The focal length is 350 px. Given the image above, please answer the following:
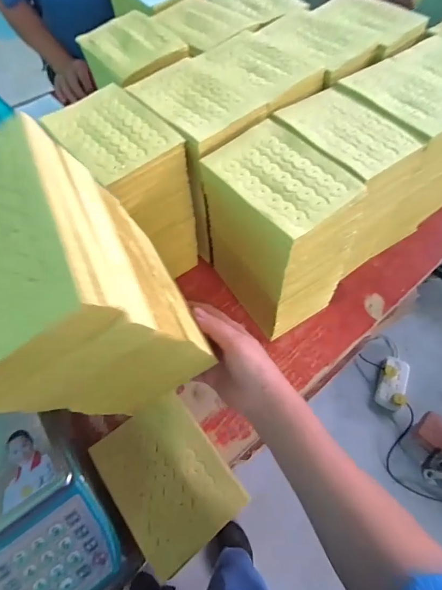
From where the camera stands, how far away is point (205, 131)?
0.426m

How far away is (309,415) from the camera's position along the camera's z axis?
358 millimetres

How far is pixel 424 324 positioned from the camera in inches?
58.69

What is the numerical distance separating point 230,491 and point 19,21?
1.098 m

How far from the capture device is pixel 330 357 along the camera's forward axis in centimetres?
52.5

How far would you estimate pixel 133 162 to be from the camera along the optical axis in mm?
401

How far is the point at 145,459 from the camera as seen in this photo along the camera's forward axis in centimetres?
41.8

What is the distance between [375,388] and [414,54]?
1.164 meters

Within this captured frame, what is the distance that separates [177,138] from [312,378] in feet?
1.205

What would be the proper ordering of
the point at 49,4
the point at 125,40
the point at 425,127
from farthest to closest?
the point at 49,4
the point at 125,40
the point at 425,127

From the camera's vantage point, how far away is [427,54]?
52.9cm

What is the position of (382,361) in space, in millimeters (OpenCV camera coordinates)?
(646, 266, 1413)

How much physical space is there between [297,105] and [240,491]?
1.607 feet

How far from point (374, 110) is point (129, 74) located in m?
0.344

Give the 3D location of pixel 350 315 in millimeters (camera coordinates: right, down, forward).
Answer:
(206, 32, 563)

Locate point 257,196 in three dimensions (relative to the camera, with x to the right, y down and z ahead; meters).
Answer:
(0.041, -0.108, 0.388)

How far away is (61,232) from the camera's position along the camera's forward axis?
0.199 meters

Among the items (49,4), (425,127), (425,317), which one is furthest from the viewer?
(425,317)

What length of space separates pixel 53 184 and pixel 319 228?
10.20 inches

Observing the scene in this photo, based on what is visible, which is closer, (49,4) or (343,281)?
(343,281)

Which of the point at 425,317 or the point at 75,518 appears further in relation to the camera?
the point at 425,317

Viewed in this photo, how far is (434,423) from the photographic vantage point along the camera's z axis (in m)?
1.168

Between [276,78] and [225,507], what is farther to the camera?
[276,78]
